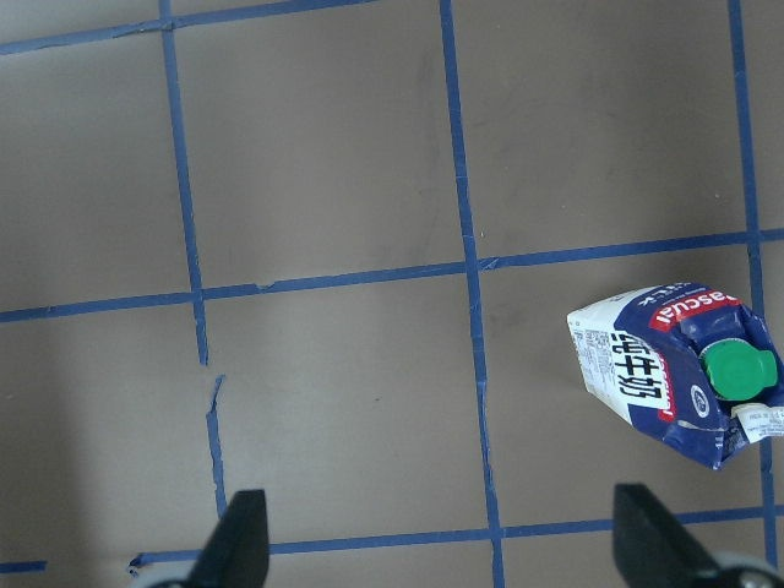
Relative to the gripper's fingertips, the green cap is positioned 17 cm right, 1 cm up and 14 cm forward.
